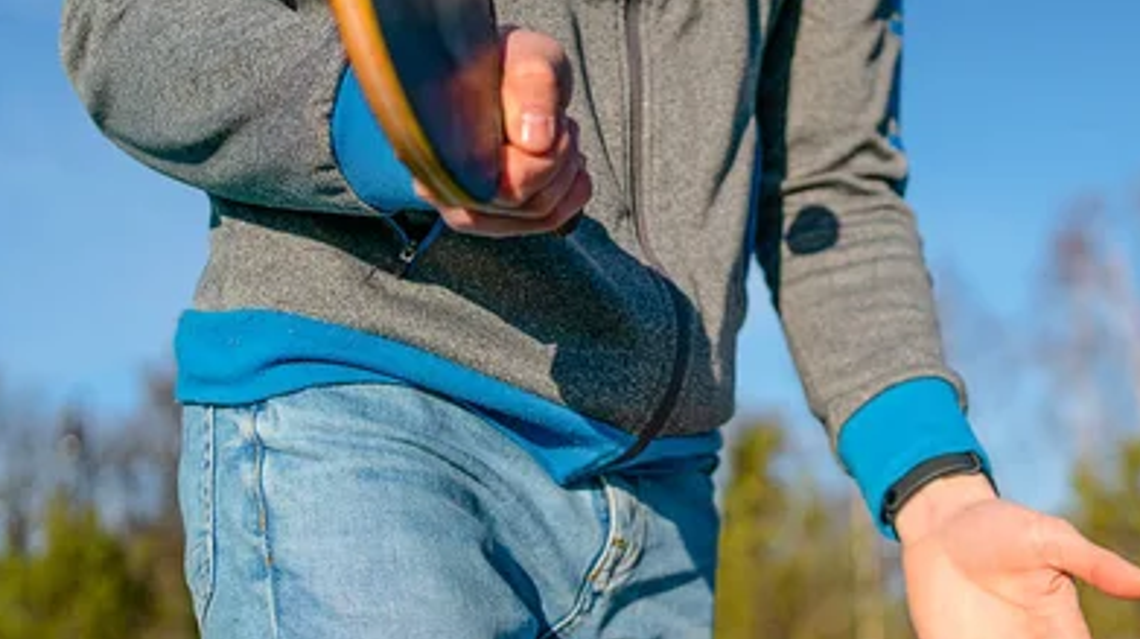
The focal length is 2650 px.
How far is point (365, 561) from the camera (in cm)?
131.5
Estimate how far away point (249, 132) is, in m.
1.299
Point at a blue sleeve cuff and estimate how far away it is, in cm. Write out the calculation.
Position in the image: (905, 436)
Edges: (849, 471), (957, 401)
Span in the image = √((957 − 849)² + (471 − 401)²) = 129 px
Actual span ≈ 7.6 cm
Distance from the camera = focal length × actual span / span in the image = 2650 × 7.6 / 129 = 156.1 cm
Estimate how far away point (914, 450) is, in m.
1.555
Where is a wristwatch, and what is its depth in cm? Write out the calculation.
Position in the image: (925, 479)
Edges: (881, 506), (978, 456)
Span in the image = √((978 − 881)² + (506 − 456)²) = 109 px
Actual span ≈ 6.3 cm
Distance from the camera = focal length × actual span / span in the image = 2650 × 6.3 / 109 = 153.2 cm
